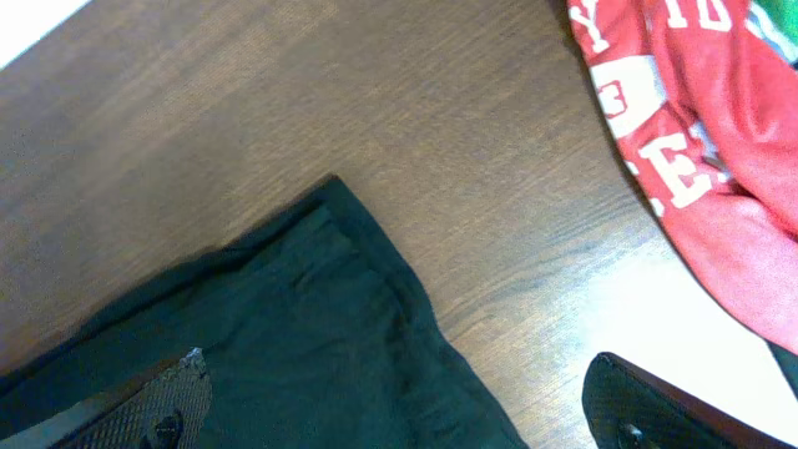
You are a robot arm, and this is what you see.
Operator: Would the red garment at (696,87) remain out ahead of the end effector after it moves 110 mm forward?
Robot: yes
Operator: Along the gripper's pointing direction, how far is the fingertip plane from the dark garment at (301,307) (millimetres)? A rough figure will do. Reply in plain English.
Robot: 197 mm along the approach axis.
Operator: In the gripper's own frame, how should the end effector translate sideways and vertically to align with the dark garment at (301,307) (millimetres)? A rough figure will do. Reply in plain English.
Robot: You'd move 78 mm left and 127 mm down.
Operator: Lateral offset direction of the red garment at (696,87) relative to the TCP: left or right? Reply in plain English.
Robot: Right for the red garment at (696,87).
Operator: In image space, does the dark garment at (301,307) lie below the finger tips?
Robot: No.
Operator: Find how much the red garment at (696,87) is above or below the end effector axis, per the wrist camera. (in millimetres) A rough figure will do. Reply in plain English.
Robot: Target offset 41 mm up.
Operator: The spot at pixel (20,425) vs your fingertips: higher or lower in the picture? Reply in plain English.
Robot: The spot at pixel (20,425) is lower in the picture.
